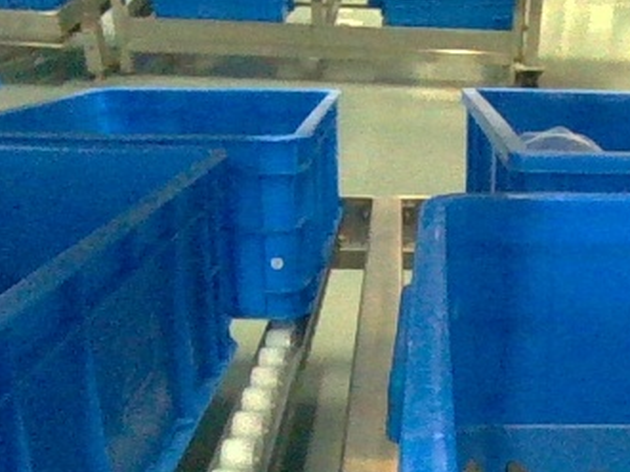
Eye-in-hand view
Prompt: Where along the depth axis is the point at [134, 415], counting from the camera, in meters? Return JSON.
Response: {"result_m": 0.414}

Prompt: How far away from the viewer does the point at [304, 308] sit, in meters? Return JSON.
Response: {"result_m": 0.672}

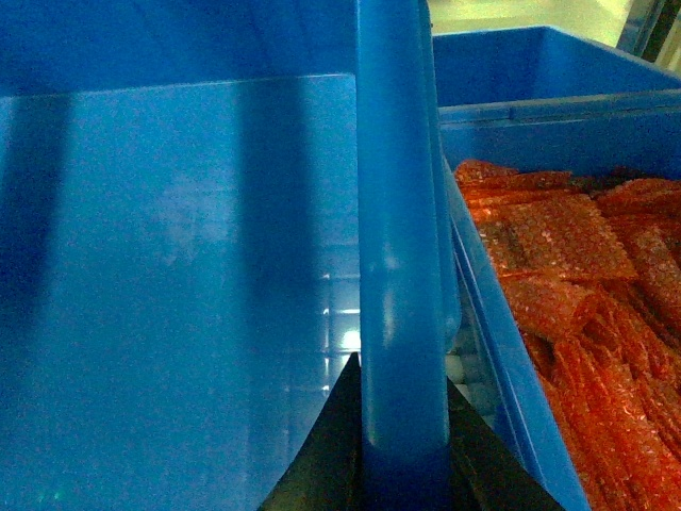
Prompt: Where along the depth axis is the blue crate @ [512, 373], counting from the camera, in meters? Return JSON.
Response: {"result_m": 0.227}

Prompt: How far away from the viewer does the point at [659, 382] sit, in meters? Return JSON.
Response: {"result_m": 0.291}

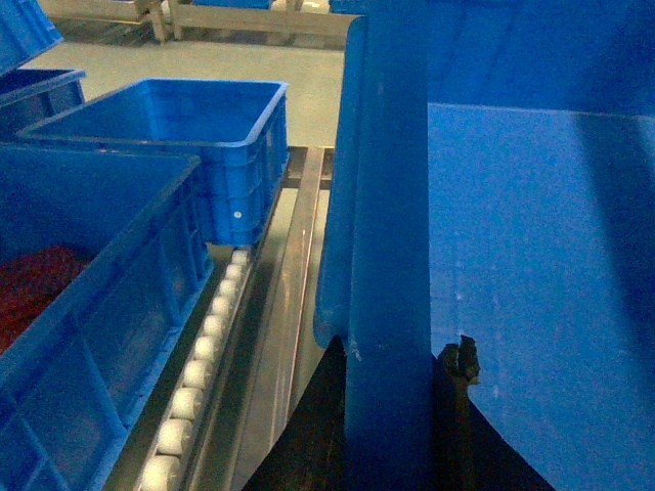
Prompt: Where along the depth axis is the metal rail @ [298, 257], counting from the camera, in meters? Return JSON.
Response: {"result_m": 0.562}

Prompt: How far away from the viewer does the point at [403, 365] sit, in meters? Return JSON.
Response: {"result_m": 0.075}

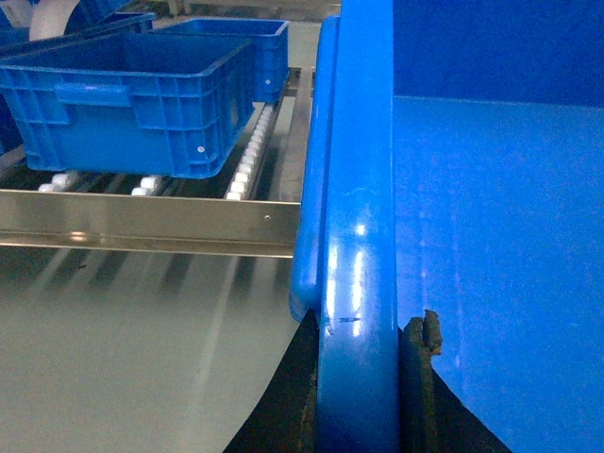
Prompt: Where along the depth axis is the point at [357, 213], counting from the camera, in meters? Return JSON.
Response: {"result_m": 0.086}

Prompt: How far away from the viewer does the roller shelf @ [152, 222] sit, in meters? Return JSON.
Response: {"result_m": 0.562}

